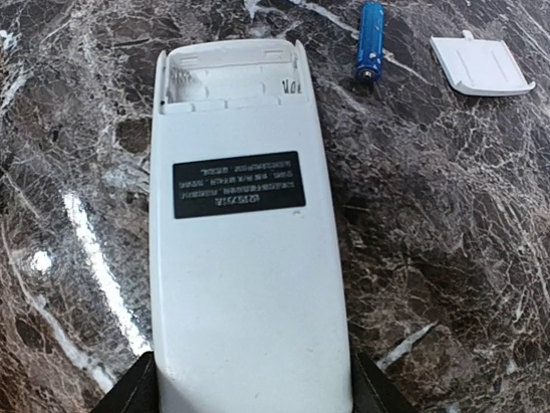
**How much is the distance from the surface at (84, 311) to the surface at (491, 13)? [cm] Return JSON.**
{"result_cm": 24.4}

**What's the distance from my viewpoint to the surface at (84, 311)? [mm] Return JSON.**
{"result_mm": 101}

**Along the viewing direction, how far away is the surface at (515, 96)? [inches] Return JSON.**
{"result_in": 5.2}

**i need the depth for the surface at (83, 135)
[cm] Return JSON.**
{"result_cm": 11.9}

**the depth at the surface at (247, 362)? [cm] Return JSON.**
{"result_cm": 8.4}

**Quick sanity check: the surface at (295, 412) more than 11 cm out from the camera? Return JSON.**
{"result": false}

